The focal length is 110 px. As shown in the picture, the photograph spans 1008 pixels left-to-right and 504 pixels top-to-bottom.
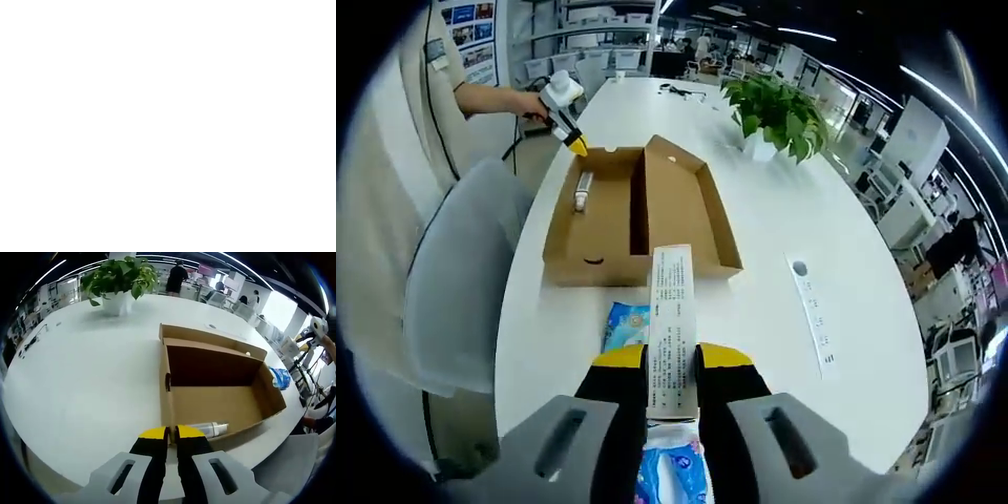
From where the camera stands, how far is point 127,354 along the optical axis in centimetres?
27.9

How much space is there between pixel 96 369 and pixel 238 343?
1.544 feet

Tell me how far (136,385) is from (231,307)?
3262 millimetres

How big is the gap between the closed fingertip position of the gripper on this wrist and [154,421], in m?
0.08

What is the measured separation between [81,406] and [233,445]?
0.33 metres

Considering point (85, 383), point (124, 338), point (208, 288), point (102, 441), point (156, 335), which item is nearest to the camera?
point (102, 441)

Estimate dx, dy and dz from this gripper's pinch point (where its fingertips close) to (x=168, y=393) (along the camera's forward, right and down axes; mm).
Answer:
(3, -1, -31)

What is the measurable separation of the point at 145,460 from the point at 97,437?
15.8 centimetres

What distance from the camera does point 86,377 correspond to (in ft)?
0.69

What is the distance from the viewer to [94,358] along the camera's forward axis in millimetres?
250

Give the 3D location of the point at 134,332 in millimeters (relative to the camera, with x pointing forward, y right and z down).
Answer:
(348, -132, -154)

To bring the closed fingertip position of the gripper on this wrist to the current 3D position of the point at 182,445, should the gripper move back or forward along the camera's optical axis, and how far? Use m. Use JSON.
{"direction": "back", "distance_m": 0.051}

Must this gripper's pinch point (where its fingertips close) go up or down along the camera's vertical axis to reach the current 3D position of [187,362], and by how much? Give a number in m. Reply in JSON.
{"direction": "up", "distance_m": 0.078}

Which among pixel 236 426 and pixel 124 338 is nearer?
pixel 236 426

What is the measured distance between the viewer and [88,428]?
5.85 inches

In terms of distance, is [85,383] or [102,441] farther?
[85,383]

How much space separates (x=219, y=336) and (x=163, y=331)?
7.77 inches

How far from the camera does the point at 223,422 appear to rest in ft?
0.68

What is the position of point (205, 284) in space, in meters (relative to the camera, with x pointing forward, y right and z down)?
(2.262, 0.970, -2.688)

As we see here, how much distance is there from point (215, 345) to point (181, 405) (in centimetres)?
26.2

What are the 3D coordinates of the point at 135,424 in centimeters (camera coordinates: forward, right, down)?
(17.8, -6.5, 8.6)

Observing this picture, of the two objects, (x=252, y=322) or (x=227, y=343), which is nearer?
(x=227, y=343)

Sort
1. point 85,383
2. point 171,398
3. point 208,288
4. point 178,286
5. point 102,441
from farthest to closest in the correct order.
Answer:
point 208,288
point 178,286
point 85,383
point 102,441
point 171,398

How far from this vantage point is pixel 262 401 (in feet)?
0.78

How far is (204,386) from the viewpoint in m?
0.26

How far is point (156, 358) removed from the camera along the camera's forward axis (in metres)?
0.29

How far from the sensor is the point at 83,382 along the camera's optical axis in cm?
20.1
